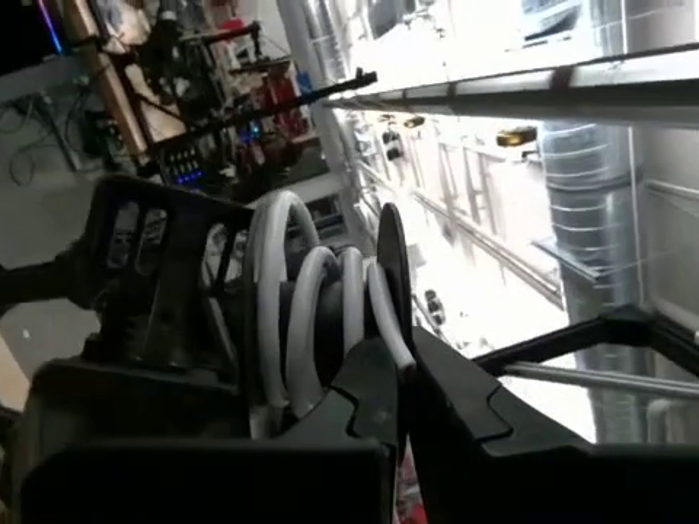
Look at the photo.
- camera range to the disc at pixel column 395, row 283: 0.11 metres.
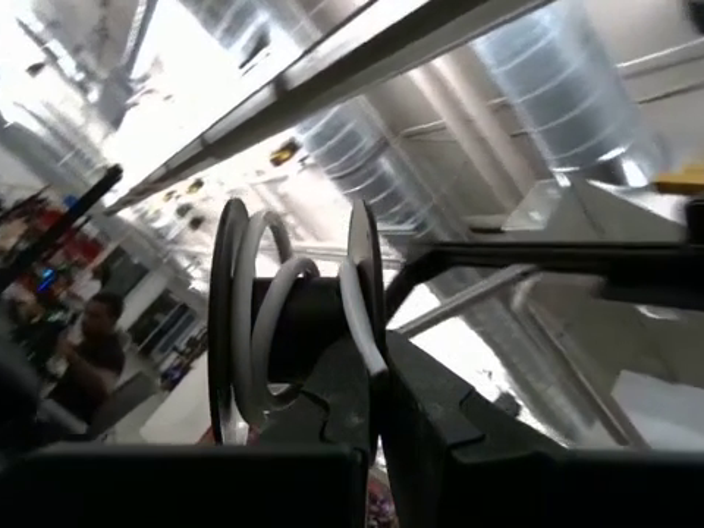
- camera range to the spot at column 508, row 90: 1.49 metres.
